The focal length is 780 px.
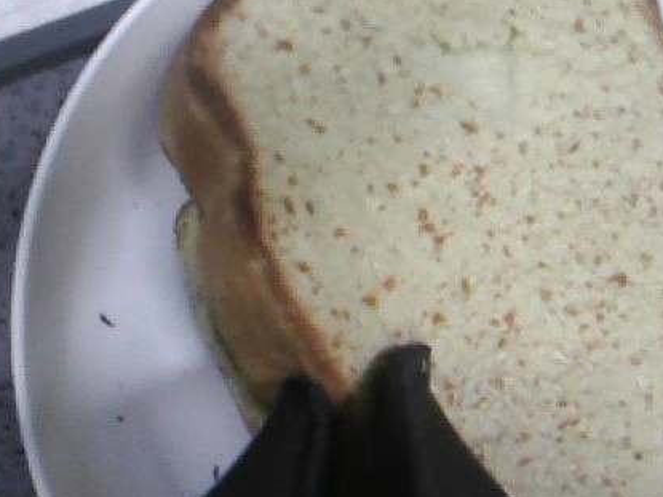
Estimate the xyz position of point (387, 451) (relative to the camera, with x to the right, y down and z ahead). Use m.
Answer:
(0.008, 0.028, 0.106)

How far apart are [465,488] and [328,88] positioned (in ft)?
0.228

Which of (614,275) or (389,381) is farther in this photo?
(614,275)

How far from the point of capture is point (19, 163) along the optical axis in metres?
0.152

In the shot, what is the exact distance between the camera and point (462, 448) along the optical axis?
0.098 m

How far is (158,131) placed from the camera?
0.478ft

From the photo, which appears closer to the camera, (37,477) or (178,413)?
(37,477)

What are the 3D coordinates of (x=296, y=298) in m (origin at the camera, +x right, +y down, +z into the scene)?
(-0.006, 0.008, 0.124)

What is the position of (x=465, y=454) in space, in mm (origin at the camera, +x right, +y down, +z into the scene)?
(17, 26, 96)

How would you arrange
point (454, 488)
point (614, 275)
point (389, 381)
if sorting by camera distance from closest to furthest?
point (454, 488) < point (389, 381) < point (614, 275)

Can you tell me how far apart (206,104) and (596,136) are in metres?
0.069

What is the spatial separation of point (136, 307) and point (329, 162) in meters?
0.049

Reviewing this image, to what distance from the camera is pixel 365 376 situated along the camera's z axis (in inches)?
4.88

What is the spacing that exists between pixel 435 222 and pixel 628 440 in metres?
0.051

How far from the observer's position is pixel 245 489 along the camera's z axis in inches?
3.46

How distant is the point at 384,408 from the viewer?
0.112 m

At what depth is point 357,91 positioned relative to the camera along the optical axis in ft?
0.428

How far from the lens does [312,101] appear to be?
0.128 m

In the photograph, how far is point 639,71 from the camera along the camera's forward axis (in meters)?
0.146

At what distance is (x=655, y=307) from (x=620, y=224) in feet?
0.053

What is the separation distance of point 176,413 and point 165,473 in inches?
0.43

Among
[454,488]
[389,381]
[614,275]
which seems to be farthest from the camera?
[614,275]

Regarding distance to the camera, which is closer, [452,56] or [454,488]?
[454,488]
